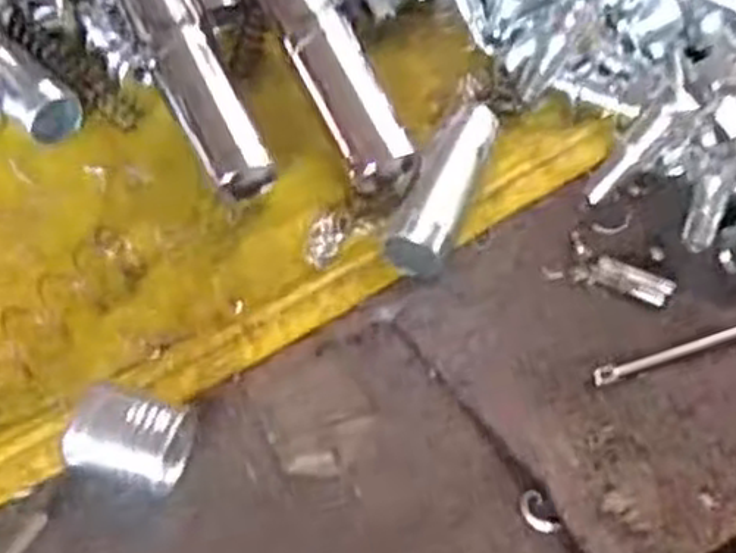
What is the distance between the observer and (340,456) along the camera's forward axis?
32.2 centimetres

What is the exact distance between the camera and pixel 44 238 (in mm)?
378

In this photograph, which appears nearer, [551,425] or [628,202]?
[551,425]

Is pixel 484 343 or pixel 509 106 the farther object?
pixel 509 106

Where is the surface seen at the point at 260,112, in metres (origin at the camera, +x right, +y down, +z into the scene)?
(-0.045, -0.068, 0.409)

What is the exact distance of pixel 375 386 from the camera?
339mm

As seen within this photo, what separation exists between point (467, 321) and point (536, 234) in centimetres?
4.7

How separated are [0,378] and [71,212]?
0.075m

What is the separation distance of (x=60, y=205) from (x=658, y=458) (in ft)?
0.788

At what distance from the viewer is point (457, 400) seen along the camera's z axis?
334 millimetres

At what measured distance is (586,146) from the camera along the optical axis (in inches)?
15.48

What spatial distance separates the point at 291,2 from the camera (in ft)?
1.280

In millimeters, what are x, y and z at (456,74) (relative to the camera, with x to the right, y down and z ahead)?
(38, -87, 420)

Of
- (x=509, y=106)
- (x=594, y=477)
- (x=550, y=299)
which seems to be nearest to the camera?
(x=594, y=477)

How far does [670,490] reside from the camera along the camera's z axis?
1.035 feet

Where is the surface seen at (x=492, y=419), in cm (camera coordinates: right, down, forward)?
(4.2, 4.8, 32.8)

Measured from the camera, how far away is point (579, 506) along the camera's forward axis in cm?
30.9

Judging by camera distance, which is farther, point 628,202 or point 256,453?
point 628,202

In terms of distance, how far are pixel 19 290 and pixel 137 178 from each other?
63 millimetres

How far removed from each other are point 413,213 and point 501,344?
5.6 centimetres

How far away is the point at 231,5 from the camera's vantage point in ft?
1.336

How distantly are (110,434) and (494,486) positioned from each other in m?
0.121

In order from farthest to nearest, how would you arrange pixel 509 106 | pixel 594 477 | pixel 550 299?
pixel 509 106, pixel 550 299, pixel 594 477
